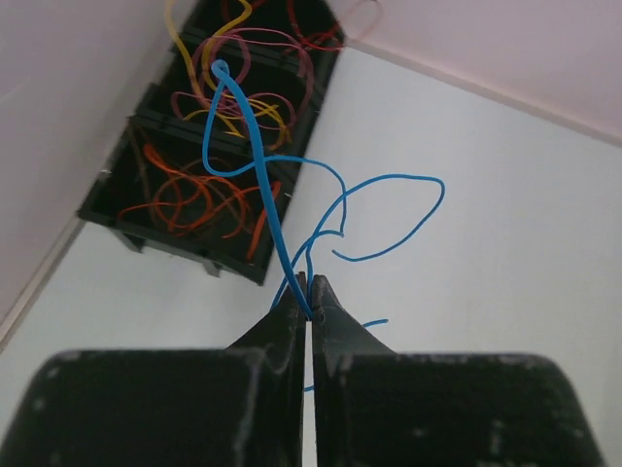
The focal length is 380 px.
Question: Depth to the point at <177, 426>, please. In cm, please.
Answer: 3.1 cm

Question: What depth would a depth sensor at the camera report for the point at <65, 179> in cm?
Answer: 43.8 cm

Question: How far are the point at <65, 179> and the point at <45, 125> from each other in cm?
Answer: 7.6 cm

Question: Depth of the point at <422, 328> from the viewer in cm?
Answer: 42.3 cm

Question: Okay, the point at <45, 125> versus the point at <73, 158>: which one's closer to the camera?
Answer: the point at <45, 125>

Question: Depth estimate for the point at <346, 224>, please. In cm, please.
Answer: 45.5 cm

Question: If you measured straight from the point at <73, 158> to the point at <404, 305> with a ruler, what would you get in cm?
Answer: 41.8 cm

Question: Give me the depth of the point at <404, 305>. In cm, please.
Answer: 42.9 cm

